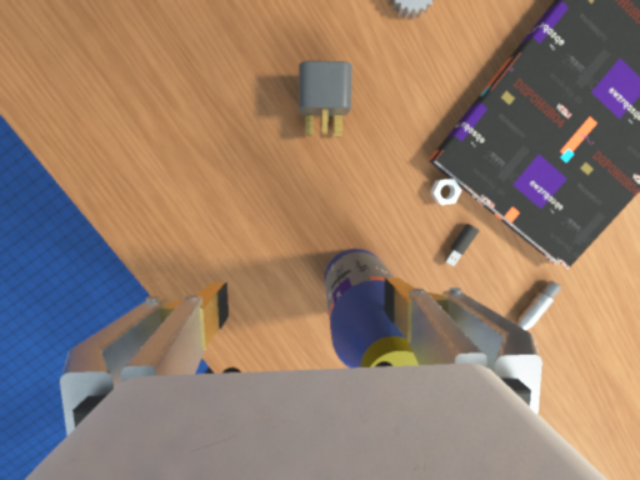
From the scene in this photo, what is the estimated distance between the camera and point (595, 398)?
1.034 feet

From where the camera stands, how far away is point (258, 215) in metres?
0.274

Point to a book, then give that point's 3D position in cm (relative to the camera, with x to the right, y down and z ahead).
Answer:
(556, 129), at (18.3, -8.5, 25.0)

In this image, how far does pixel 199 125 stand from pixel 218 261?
0.112 metres

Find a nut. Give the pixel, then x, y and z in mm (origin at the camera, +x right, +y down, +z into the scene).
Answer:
(453, 191), at (110, -40, 268)

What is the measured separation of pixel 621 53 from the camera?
24.1 cm

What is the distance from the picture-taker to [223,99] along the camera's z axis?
0.838ft

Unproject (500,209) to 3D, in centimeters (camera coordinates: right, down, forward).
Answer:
(14.5, -2.5, 26.1)

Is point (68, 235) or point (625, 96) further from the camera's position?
point (68, 235)

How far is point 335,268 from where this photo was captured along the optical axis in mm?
251

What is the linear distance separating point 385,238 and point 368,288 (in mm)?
105

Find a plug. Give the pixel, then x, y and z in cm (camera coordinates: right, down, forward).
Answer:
(325, 93), at (0.4, -10.1, 22.4)

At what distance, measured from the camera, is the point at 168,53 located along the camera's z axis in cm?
24.8

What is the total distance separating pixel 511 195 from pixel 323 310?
18.3 cm

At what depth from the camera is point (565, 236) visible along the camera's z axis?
0.267m

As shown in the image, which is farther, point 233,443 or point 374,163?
point 374,163

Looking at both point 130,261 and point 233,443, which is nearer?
point 233,443

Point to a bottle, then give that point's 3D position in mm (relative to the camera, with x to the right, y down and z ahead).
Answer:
[363, 313], at (23, 38, 170)

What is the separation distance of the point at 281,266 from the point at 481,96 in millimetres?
210

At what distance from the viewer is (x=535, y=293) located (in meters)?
0.293

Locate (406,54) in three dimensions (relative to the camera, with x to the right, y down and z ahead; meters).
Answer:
(0.067, -0.144, 0.252)
